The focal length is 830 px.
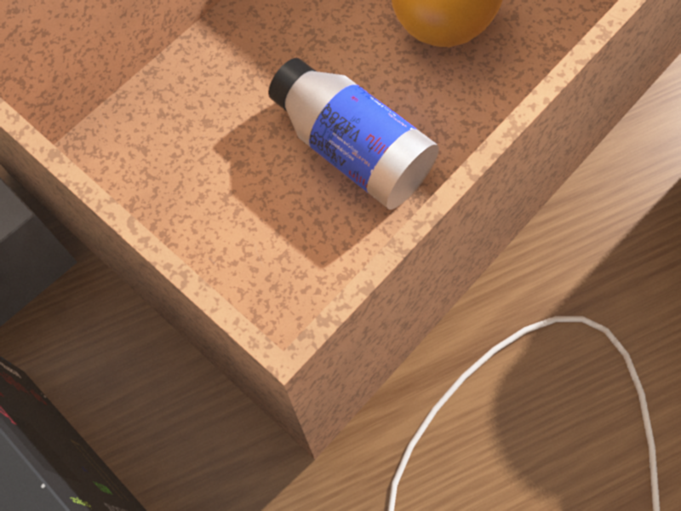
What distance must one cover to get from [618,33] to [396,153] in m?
0.15

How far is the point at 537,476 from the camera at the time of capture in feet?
1.42

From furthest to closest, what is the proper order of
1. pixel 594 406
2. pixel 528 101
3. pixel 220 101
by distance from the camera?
pixel 220 101, pixel 594 406, pixel 528 101

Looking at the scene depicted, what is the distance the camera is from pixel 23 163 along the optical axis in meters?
0.38

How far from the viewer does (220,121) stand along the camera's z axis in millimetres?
517

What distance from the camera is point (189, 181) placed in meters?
0.50

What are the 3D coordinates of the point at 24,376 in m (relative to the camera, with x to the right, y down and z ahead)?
(-0.171, 0.065, 0.447)

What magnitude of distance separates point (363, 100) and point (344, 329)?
0.673ft

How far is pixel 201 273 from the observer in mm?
478

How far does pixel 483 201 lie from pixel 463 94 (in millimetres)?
193

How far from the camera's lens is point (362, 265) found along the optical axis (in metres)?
0.48

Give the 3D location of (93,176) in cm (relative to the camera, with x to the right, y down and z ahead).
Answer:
(-15.1, -4.8, 50.5)

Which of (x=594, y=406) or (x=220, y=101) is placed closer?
(x=594, y=406)

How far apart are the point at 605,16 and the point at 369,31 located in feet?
0.75

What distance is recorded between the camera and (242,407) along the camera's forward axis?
1.479ft

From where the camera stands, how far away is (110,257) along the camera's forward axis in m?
0.42

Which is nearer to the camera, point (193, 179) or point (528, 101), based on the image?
point (528, 101)

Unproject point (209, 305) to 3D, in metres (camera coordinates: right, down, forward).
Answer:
(-0.046, 0.018, 0.294)

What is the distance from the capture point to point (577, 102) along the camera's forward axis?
364 mm

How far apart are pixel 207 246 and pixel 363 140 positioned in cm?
11.2

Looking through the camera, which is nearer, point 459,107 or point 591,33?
point 591,33

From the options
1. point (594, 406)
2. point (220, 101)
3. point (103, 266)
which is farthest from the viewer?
point (220, 101)

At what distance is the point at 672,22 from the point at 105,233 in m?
0.30
